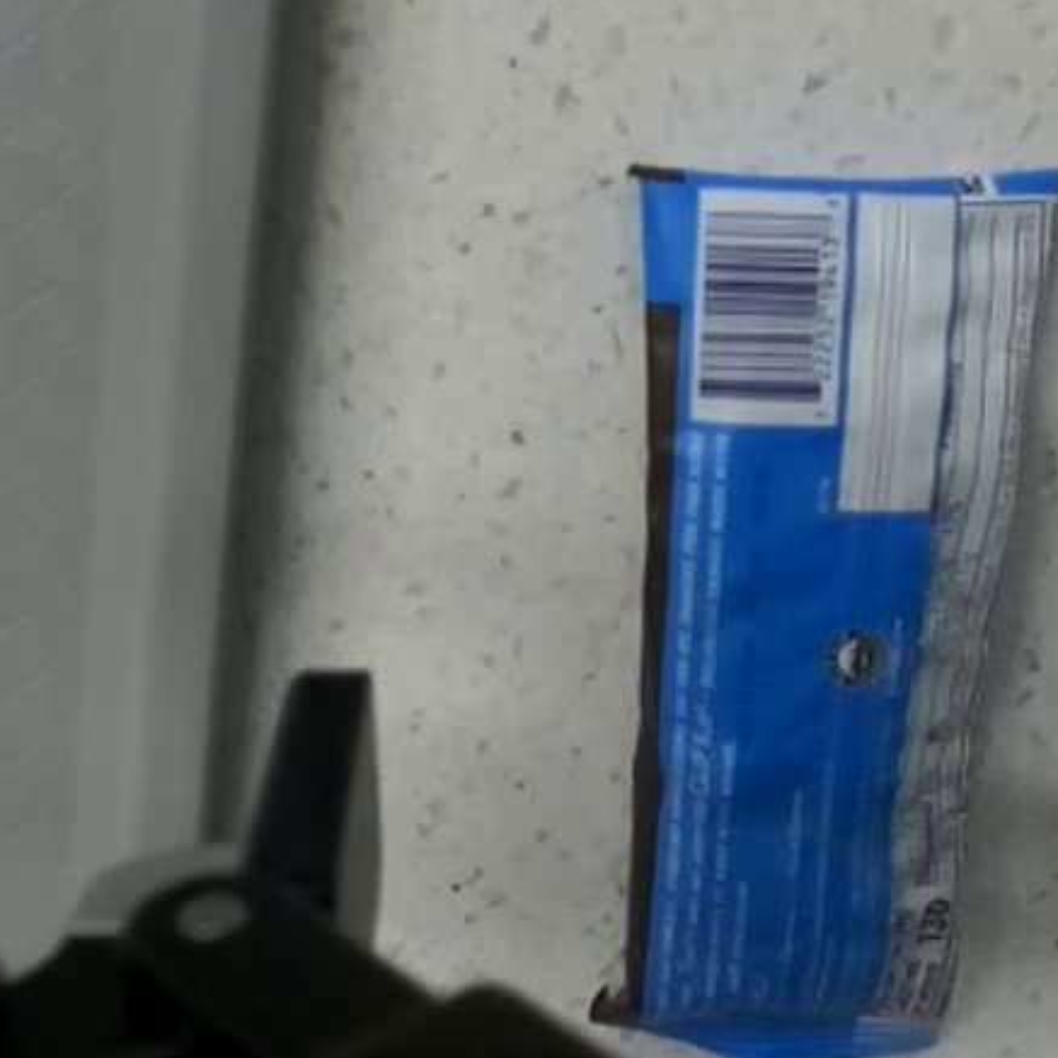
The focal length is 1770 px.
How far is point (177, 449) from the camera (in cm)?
22.6
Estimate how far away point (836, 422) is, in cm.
22.8
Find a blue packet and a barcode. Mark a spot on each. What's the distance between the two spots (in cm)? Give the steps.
Blue packet: pixel (843, 294), depth ~ 22.4 cm
Barcode: pixel (766, 228), depth ~ 22.3 cm
Offset in the image plane ~ 1.3 cm
Depth offset = 22.4 - 22.3 = 0.1 cm
Distance = sqrt(offset in the image plane**2 + depth offset**2) = sqrt(1.3**2 + 0.1**2) = 1.3 cm
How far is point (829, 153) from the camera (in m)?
0.235
